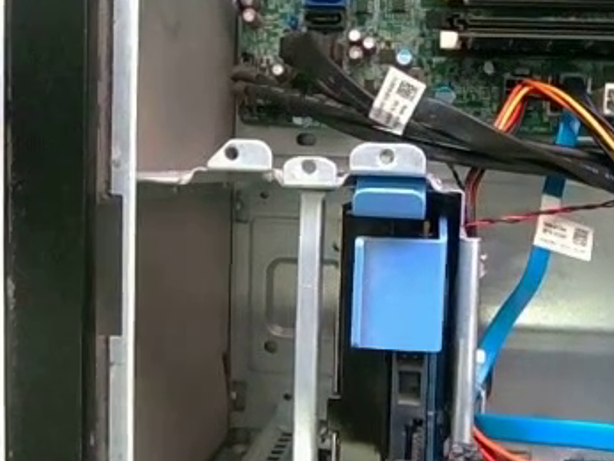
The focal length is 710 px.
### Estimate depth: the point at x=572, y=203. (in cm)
24.7 cm

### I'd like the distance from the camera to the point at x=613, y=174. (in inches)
9.3 in

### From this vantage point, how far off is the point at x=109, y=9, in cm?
15.7 cm

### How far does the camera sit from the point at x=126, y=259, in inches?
6.4 in

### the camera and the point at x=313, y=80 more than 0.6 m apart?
no

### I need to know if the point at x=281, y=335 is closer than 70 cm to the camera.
yes

